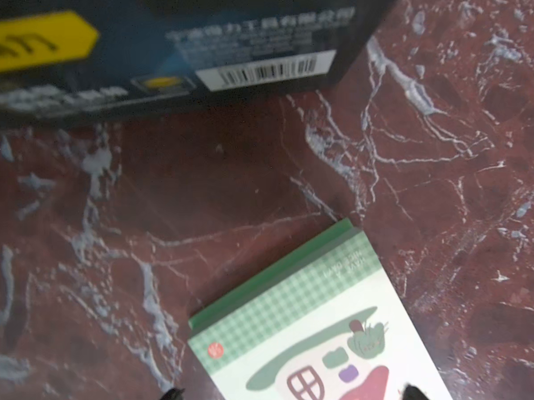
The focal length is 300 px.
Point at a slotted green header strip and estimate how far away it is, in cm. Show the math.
Pixel: (347, 263)
Endpoints: (194, 351), (370, 245)
Apparent size = sqrt((370 - 194)^2 + (351 - 245)^2) = 205 px
Physical size: about 9.0 cm
Depth = focal length * physical size / apparent size = 300 * 9.0 / 205 = 13.2 cm
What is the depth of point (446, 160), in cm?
14.1
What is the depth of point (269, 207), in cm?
14.1
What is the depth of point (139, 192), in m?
0.138
